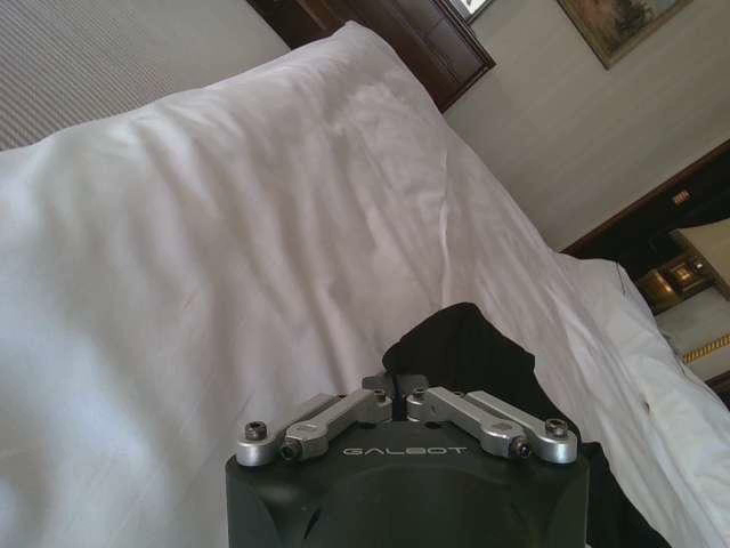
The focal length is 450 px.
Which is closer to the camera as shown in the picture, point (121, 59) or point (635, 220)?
point (121, 59)

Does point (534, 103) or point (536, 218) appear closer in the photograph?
point (534, 103)

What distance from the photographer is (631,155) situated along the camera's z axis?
3.25 meters

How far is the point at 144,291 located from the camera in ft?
0.67

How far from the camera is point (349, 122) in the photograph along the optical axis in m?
0.65

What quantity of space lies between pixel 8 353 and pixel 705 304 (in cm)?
292.4

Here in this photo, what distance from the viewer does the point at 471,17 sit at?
2.88 metres

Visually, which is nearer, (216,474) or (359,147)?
(216,474)

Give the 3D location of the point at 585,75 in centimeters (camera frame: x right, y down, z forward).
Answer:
(148.2, -138.7, 302.3)

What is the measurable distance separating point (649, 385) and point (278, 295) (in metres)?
1.10

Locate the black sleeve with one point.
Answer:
(462, 343)

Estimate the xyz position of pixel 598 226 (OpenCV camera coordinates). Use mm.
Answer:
(1830, -427, 3543)

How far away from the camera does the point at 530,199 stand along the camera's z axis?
350.2 cm

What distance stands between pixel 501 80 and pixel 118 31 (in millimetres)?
2942

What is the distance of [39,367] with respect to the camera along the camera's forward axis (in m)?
0.16

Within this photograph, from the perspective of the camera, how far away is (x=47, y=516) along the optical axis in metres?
0.14

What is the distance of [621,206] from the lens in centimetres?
344.6

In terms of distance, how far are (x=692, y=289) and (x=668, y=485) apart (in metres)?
2.24
